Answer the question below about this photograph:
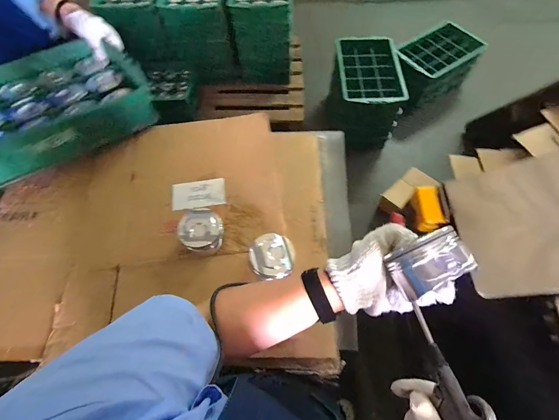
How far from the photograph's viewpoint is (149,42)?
150.2 centimetres

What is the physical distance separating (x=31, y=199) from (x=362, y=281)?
0.79 metres

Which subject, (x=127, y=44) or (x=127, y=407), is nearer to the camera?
(x=127, y=407)

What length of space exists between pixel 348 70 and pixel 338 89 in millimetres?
151

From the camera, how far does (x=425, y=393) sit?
28.5cm

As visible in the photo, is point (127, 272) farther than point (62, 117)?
No

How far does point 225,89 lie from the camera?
172.5 cm

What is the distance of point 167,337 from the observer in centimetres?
26.6

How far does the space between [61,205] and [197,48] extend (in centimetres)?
123.5

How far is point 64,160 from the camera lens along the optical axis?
0.68 m

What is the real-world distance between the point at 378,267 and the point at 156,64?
1.75 metres

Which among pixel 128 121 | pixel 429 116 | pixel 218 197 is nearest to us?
pixel 218 197

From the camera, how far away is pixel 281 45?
1.60 m

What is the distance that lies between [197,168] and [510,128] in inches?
61.86

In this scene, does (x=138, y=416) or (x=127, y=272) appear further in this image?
(x=127, y=272)

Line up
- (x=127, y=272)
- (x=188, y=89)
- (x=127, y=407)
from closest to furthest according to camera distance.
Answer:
(x=127, y=407)
(x=127, y=272)
(x=188, y=89)

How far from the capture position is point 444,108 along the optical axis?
192.3cm

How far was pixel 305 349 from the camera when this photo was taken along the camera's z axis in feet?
1.67

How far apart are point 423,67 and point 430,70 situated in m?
0.05

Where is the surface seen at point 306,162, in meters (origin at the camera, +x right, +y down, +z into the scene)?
(0.067, -0.115, 0.689)

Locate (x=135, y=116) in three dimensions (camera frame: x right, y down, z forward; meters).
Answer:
(-0.379, -0.245, 0.737)

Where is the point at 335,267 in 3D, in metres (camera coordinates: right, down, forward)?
(0.068, 0.070, 0.345)

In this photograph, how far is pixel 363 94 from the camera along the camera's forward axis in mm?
1478
